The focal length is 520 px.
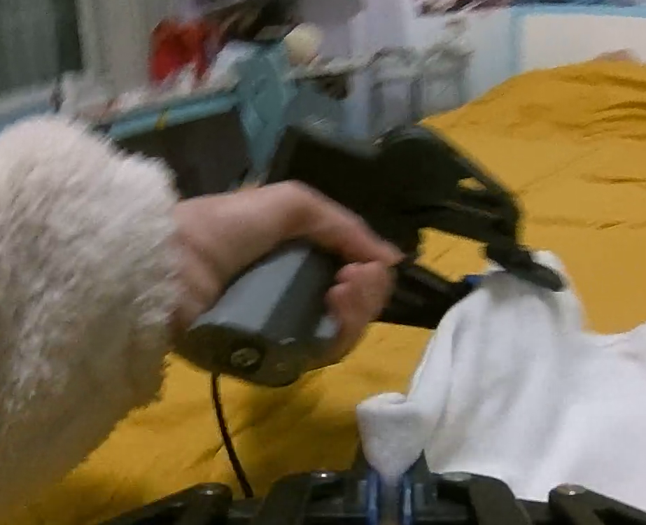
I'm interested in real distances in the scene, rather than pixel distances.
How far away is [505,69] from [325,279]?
2.130 metres

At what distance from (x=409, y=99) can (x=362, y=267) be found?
201.3cm

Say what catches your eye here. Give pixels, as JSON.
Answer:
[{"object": "black cable", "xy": [225, 430]}, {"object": "small white garment", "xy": [645, 423]}]

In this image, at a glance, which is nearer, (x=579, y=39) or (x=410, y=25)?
(x=579, y=39)

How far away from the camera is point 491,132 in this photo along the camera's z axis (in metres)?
1.346

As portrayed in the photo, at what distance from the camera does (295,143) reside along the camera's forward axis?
29.1 centimetres

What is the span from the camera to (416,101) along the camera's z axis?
209.8 centimetres

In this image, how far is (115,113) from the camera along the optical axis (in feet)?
7.073

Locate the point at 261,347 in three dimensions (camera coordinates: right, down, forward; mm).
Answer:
(-24, 33, 203)

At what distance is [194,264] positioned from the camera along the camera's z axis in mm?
213

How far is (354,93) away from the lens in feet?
6.940

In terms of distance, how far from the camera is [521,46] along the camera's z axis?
1969 millimetres

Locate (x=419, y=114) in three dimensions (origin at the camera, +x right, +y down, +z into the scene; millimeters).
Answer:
(388, -628, 2131)

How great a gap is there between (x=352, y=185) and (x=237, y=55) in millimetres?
2423

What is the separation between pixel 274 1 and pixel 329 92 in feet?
3.075

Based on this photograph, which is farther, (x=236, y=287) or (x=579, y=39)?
(x=579, y=39)

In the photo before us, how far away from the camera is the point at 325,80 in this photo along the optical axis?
2.235m

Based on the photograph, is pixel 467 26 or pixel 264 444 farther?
pixel 467 26
